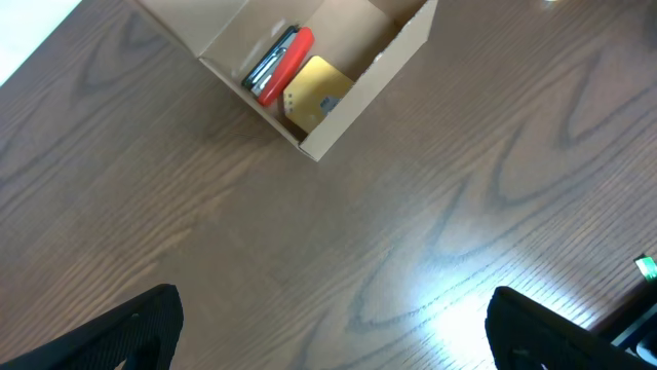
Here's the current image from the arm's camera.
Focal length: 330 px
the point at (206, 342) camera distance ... 0.402 m.
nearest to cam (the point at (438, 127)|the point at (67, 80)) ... The point at (438, 127).
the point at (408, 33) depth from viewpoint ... 0.304 m.
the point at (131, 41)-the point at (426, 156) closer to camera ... The point at (426, 156).
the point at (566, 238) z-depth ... 0.352 m.
